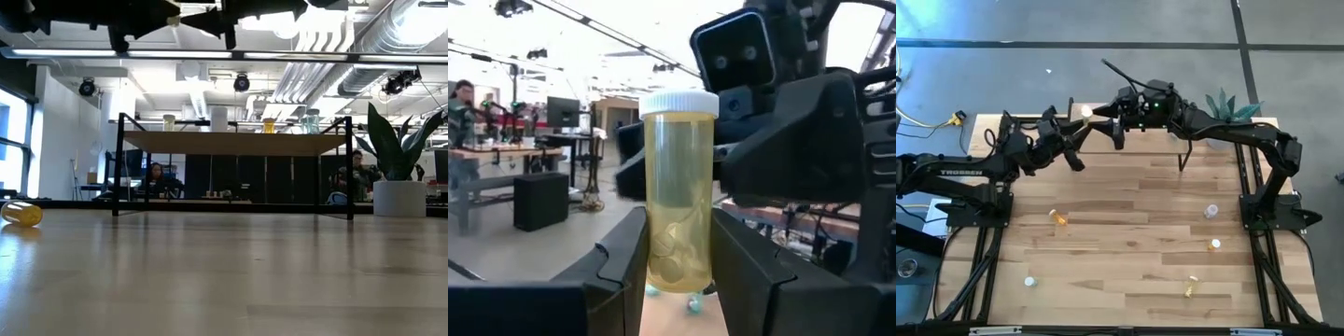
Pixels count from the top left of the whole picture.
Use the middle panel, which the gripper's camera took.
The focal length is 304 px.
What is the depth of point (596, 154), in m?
4.814
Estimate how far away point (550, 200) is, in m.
3.436
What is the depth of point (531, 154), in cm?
353.2
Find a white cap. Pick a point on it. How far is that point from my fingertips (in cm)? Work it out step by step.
Where the fingertips would meet: at (683, 223), depth ≈ 11.0 cm
White cap: at (679, 103), depth ≈ 9.3 cm
Ahead = object depth − fingertip depth = 9.3 − 11.0 = -1.7 cm
Right of the fingertips ≈ -0.3 cm
Down from the fingertips ≈ -3.9 cm
Total distance = √(ahead² + right² + down²) = √((-1.7)² + (-0.3)² + (-3.9)²) = 4.3 cm
